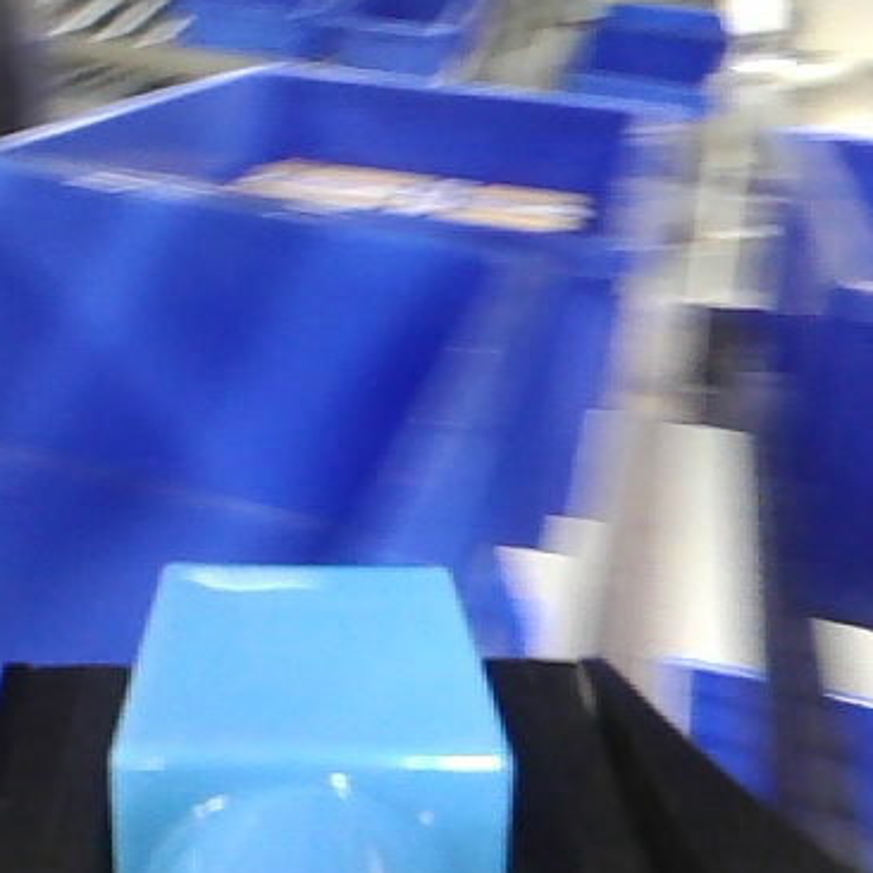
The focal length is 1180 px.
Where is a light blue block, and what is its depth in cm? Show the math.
Position in the image: (313, 764)
Edge pixels: (113, 802), (509, 802)
Apparent size = 509 - 113 = 396 px
Real size ≈ 2.8 cm
Distance = focal length · real size / apparent size = 1180 · 2.8 / 396 = 8.3 cm
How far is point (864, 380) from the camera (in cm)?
54.9
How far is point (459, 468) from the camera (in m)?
0.339
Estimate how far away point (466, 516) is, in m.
0.338
